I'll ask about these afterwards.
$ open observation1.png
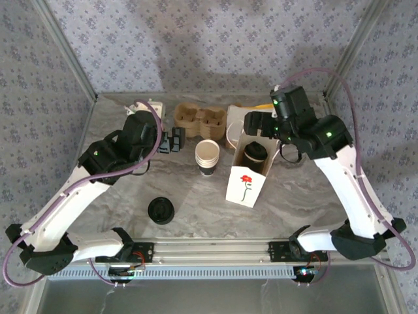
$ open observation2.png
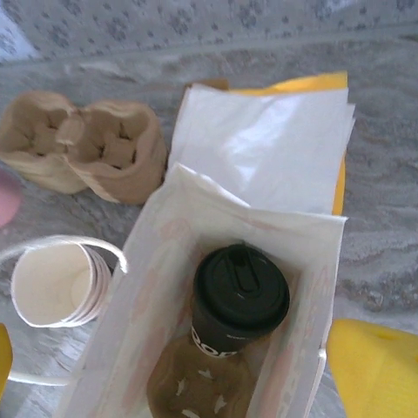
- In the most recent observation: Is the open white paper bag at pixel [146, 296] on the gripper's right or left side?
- I'd say left.
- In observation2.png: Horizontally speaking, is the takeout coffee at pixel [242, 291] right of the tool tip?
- Yes
